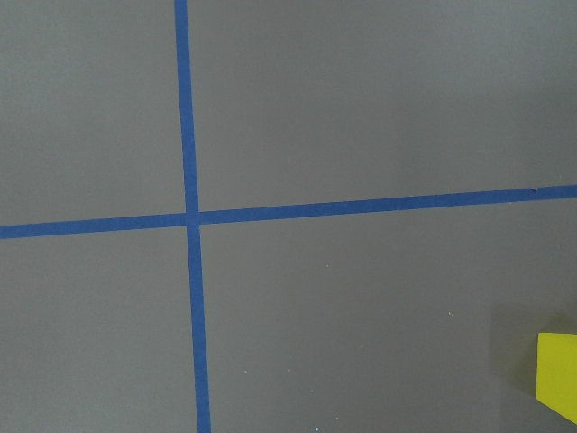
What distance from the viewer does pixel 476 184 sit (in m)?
0.326

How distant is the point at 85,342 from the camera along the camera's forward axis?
1.048 feet

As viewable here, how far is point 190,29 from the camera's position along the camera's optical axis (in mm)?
328

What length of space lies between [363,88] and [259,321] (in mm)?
198

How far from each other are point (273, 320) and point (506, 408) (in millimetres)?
191

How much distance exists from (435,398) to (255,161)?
0.228 meters

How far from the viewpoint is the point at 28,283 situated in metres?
0.321

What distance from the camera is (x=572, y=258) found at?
1.064 ft

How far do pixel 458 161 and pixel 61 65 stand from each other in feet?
1.045

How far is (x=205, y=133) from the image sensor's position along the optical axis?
0.326 m

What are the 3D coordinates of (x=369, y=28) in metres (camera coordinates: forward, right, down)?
(0.329, 0.063, -0.150)

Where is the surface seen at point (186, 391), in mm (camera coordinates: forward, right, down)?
(319, -78, 132)

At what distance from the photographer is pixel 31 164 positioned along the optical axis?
1.060 ft

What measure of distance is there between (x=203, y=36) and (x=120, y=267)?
0.191 metres

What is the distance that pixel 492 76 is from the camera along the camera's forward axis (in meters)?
0.329

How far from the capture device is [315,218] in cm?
32.4

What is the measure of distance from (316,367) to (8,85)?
1.065ft

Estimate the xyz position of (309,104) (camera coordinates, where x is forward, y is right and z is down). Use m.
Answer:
(0.327, 0.017, -0.089)
